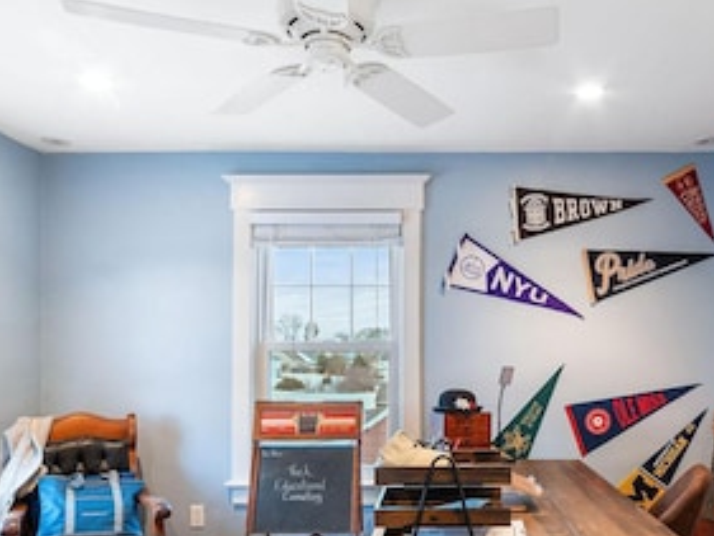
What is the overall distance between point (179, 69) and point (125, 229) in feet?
4.47

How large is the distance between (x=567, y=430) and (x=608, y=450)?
0.82 ft

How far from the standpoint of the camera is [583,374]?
3.38 meters

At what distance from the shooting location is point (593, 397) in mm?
3355

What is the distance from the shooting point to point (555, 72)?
2.55 meters

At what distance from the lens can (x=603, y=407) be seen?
10.9ft

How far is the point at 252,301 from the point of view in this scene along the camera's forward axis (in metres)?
3.72

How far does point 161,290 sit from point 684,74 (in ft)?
9.35

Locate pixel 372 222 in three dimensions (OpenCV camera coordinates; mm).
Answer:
(123, -234, 3631)

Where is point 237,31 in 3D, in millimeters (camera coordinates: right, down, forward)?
(-282, -601, 1833)

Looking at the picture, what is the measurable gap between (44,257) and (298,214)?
1.42 metres

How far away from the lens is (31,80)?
296cm

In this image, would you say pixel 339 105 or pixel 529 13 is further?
pixel 339 105

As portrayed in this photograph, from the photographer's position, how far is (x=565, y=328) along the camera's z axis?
11.2 ft

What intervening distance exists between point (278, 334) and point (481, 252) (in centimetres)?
122

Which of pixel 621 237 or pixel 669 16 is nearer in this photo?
pixel 669 16

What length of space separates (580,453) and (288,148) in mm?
2305

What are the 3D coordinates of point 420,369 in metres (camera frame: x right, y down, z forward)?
(0.38, 0.57, 3.52)

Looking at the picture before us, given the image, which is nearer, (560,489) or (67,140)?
(560,489)

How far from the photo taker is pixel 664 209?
3398 mm

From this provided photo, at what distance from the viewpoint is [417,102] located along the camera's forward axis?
2.25 m

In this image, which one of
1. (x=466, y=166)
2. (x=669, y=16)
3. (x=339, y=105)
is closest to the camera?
(x=669, y=16)

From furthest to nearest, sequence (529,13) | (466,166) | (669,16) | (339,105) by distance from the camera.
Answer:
1. (466,166)
2. (339,105)
3. (669,16)
4. (529,13)
